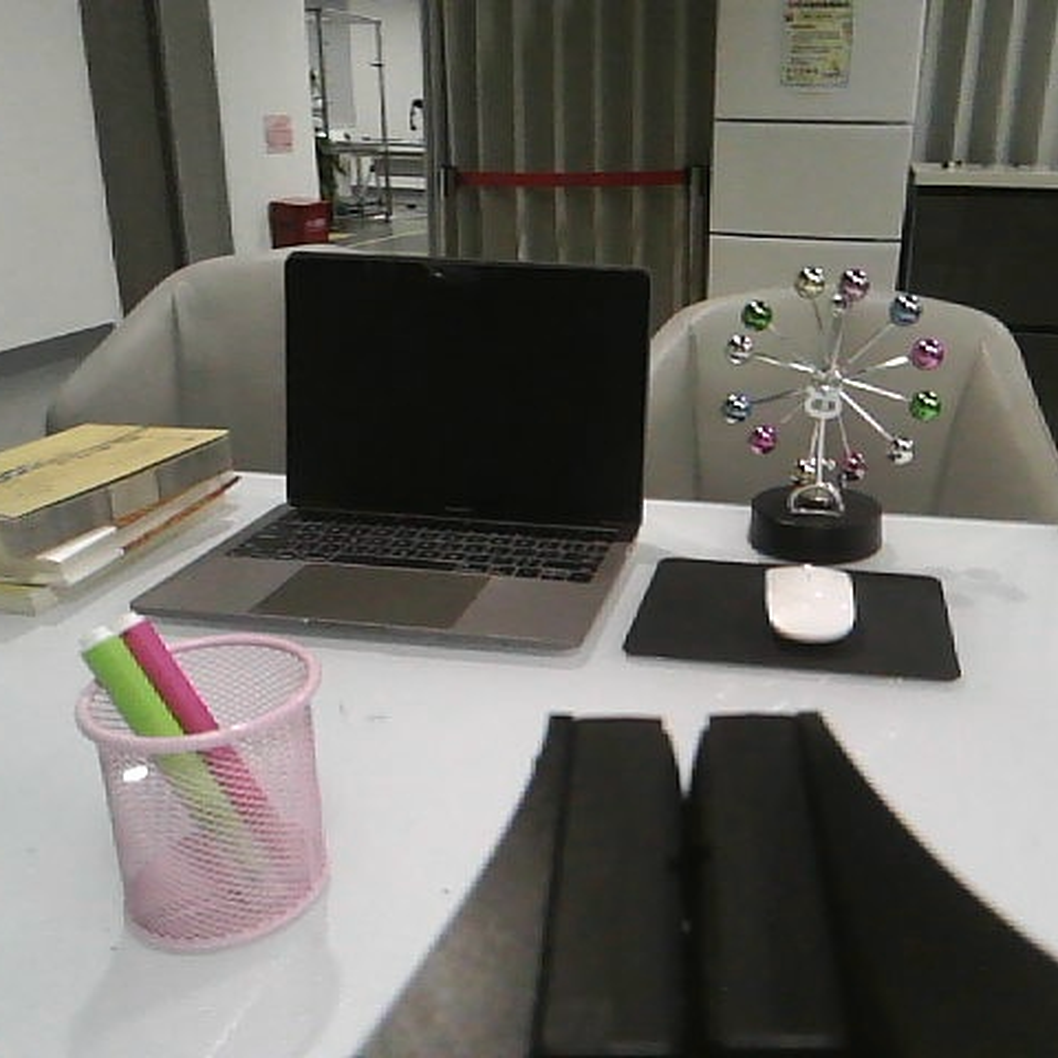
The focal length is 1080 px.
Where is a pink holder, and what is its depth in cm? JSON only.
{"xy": [217, 810], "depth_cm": 41.9}
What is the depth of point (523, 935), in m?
0.081
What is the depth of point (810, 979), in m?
0.082
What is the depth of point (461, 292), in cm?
85.5
